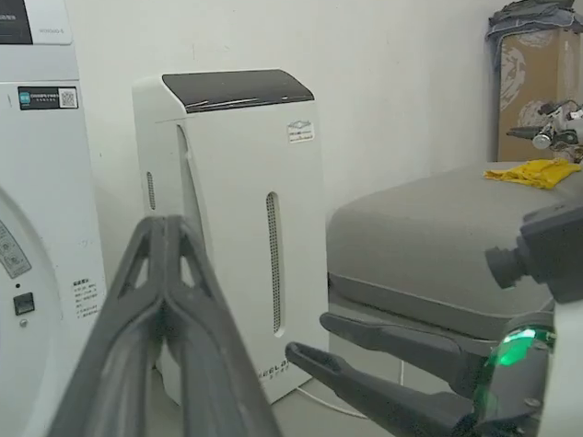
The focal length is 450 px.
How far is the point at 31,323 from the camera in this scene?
0.46m

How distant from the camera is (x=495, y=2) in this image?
213.5 cm

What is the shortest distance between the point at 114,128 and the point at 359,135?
91.8cm

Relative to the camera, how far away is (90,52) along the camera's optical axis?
933 millimetres

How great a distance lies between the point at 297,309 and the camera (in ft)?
3.44

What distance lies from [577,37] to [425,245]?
1.25 m

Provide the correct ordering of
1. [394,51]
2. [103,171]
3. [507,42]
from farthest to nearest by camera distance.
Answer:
[507,42], [394,51], [103,171]

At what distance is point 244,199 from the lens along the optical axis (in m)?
0.88

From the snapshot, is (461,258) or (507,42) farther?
(507,42)

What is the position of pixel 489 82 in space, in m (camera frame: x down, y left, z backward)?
(-0.609, -0.857, -2.228)

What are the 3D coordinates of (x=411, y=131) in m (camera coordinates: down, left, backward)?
(-0.338, -0.443, -1.876)

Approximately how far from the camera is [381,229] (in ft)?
4.74

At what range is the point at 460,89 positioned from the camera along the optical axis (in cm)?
207.6

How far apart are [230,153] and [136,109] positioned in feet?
0.73

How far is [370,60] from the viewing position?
163.8 cm

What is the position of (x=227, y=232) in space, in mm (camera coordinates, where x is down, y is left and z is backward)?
(27, 123, -858)

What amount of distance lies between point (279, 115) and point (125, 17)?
0.45 meters

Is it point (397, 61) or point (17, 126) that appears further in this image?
point (397, 61)

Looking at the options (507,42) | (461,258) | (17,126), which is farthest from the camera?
(507,42)

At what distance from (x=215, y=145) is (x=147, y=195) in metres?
0.21

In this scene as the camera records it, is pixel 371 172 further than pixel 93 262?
Yes

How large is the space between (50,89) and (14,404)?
1.177 feet

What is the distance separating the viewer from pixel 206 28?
1.14m
